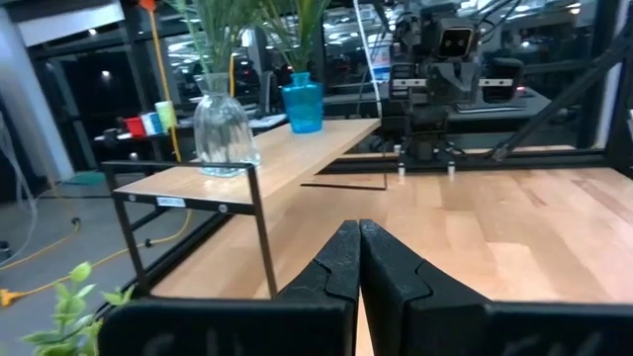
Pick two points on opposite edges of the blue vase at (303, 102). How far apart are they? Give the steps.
Real size ≈ 6.3 cm
Edges: (285, 103), (322, 102)
Size in the image = sqrt((322 - 285)^2 + (103 - 102)^2) = 37 px
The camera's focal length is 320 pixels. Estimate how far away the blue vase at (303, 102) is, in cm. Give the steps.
Distance from the camera = focal length * real size / size in the image = 320 * 6.3 / 37 = 54.5 cm
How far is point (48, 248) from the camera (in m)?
2.579
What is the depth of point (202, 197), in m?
0.309
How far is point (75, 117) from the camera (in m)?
3.940
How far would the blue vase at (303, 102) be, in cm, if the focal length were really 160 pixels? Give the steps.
Distance from the camera = focal length * real size / size in the image = 160 * 6.3 / 37 = 27.2 cm
